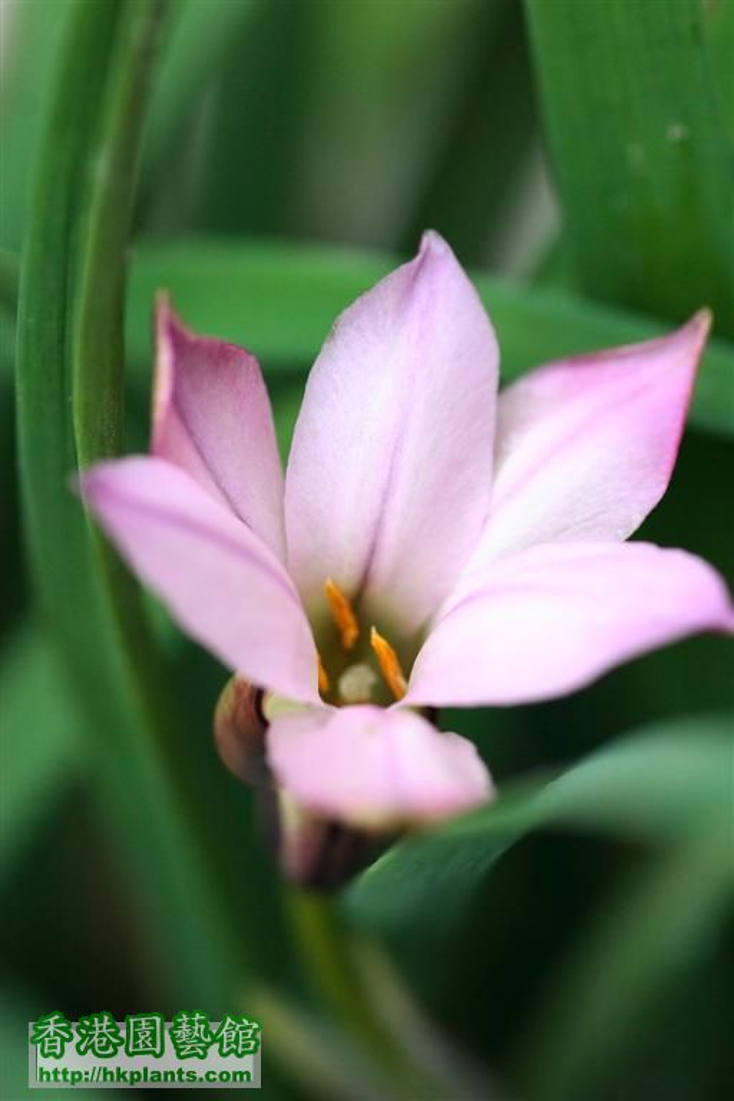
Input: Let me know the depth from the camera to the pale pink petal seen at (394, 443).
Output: ~9.9 cm
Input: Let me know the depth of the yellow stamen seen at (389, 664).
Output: ~10.7 cm
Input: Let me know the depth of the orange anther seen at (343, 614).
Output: ~10.9 cm
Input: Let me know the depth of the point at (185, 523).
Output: ~8.3 cm
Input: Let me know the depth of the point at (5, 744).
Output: ~14.5 cm
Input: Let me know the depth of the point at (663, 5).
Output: ~11.0 cm
